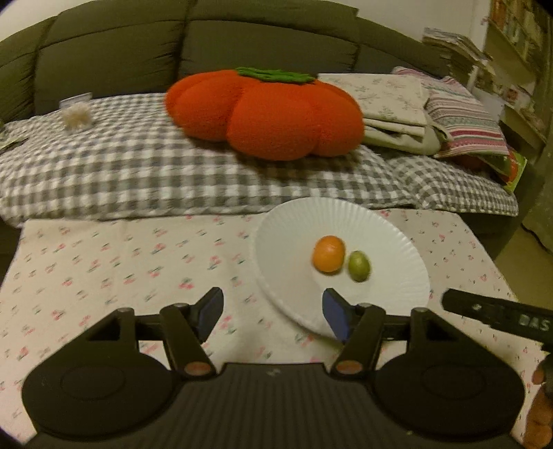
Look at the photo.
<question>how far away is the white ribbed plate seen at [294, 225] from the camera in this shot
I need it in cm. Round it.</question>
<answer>Measured from the camera, the white ribbed plate seen at [294, 225] is 32 cm away.</answer>
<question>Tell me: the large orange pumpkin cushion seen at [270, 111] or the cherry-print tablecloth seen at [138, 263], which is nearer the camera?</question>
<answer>The large orange pumpkin cushion seen at [270, 111] and the cherry-print tablecloth seen at [138, 263] differ in depth, and the closer of them is the cherry-print tablecloth.</answer>
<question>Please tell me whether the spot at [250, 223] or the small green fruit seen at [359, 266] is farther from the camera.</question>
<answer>In this photo, of the spot at [250, 223] and the small green fruit seen at [359, 266], the more distant one is the spot at [250, 223].</answer>
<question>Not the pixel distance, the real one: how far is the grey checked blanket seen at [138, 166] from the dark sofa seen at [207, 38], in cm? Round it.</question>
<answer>Going straight from the grey checked blanket seen at [138, 166] to the dark sofa seen at [207, 38] covers 60 cm.</answer>
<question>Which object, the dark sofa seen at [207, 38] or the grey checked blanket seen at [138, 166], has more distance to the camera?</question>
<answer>Given the dark sofa seen at [207, 38] and the grey checked blanket seen at [138, 166], the farther one from the lens is the dark sofa.</answer>
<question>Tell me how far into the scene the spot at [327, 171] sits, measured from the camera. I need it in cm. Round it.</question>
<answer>Along the camera's viewing axis, the spot at [327, 171] is 40 cm out.</answer>
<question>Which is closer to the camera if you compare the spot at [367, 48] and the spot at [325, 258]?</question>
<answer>Out of the spot at [367, 48] and the spot at [325, 258], closest to the camera is the spot at [325, 258].</answer>
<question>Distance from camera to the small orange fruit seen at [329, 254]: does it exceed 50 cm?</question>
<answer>No</answer>
